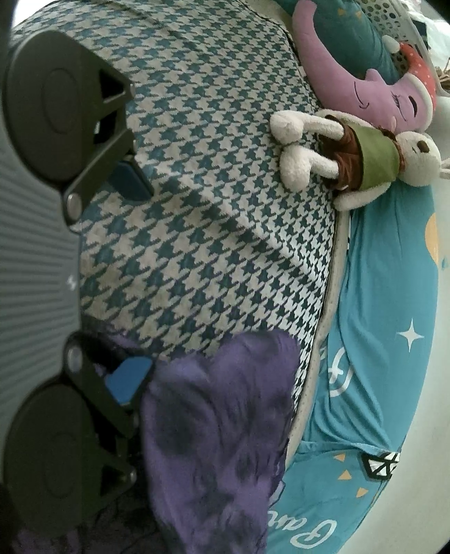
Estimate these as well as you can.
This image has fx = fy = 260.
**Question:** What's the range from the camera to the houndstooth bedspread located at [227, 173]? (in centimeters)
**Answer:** 25

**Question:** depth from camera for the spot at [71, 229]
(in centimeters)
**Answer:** 6

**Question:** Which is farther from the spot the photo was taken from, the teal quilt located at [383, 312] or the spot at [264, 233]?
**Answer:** teal quilt located at [383, 312]

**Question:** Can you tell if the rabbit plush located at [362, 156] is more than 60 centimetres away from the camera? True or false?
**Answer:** false

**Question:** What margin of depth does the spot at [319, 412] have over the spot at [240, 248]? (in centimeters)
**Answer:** 8

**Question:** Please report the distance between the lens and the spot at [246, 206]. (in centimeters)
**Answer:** 26

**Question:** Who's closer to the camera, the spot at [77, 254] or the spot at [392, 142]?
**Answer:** spot at [77, 254]

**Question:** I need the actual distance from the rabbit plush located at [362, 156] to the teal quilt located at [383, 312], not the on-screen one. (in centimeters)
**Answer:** 24

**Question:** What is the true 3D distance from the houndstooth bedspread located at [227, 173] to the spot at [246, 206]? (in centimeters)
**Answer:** 4

